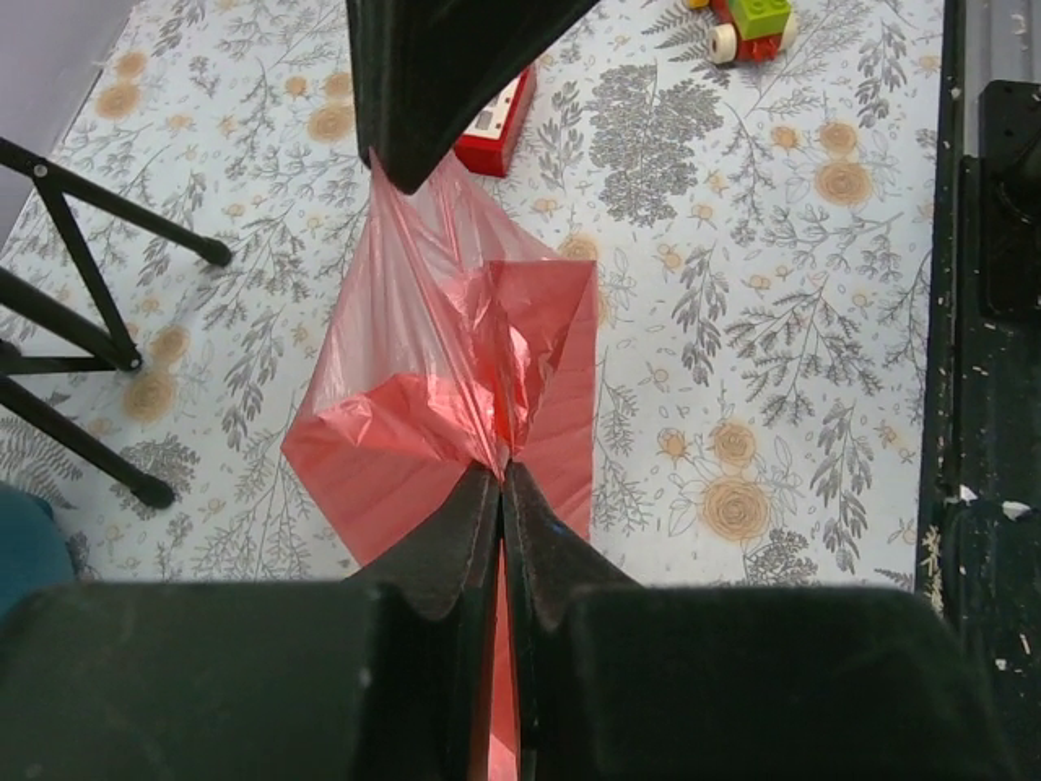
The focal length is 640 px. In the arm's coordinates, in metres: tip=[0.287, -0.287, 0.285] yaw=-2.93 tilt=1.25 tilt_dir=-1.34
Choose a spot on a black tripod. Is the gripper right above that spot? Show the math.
Black tripod: pixel (109, 349)
Spot straight below the gripper: (501, 473)
Error right in the picture ≈ -0.291 m
Error up in the picture ≈ 0.149 m
Picture right, in the arm's axes = (cos(yaw), sin(yaw)) = (cos(-2.93), sin(-2.93)) = (-0.978, -0.210)
Picture up, in the arm's axes = (-sin(yaw), cos(yaw)) = (0.210, -0.978)
Move = error right * picture right + error up * picture up = -0.291 * (-0.978, -0.210) + 0.149 * (0.210, -0.978) = (0.316, -0.085) m
Goal = tip + move = (0.287, -0.287) + (0.316, -0.085) = (0.603, -0.372) m
Length of the move = sqrt(0.316^2 + (-0.085)^2) = 0.327 m
Lined up (within 0.02 m)? 0.327 >= 0.02, so no
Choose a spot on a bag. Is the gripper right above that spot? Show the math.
Bag: pixel (457, 362)
Spot straight below the gripper: (501, 473)
Error right in the picture ≈ -0.010 m
Error up in the picture ≈ 0.027 m
Picture right, in the arm's axes = (cos(yaw), sin(yaw)) = (cos(-2.93), sin(-2.93)) = (-0.978, -0.210)
Picture up, in the arm's axes = (-sin(yaw), cos(yaw)) = (0.210, -0.978)
Move = error right * picture right + error up * picture up = -0.010 * (-0.978, -0.210) + 0.027 * (0.210, -0.978) = (0.015, -0.024) m
Goal = tip + move = (0.287, -0.287) + (0.015, -0.024) = (0.302, -0.311) m
Length of the move = sqrt(0.015^2 + (-0.024)^2) = 0.028 m
Lined up (within 0.02 m)? 0.028 >= 0.02, so no
